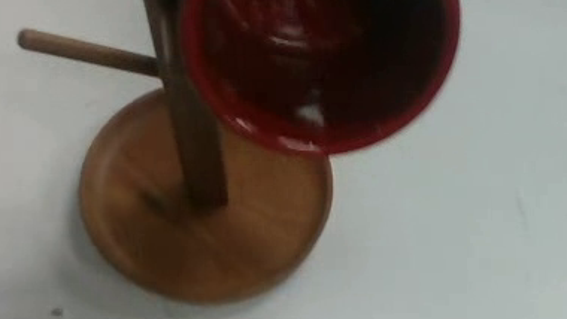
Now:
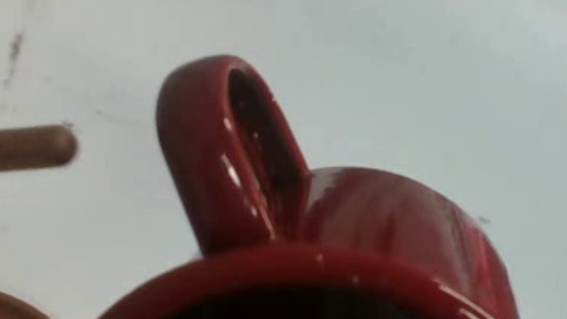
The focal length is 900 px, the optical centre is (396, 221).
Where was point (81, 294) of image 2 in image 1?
hidden
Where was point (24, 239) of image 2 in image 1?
hidden
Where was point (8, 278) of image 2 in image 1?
hidden
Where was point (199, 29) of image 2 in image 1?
out of view
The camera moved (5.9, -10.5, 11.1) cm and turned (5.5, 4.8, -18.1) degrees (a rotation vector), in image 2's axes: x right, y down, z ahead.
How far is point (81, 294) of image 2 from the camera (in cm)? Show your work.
In image 1: hidden, so can't triangulate
Estimated depth ≈ 48.5 cm
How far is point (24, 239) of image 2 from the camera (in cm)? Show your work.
In image 1: hidden, so can't triangulate
Estimated depth ≈ 48.9 cm
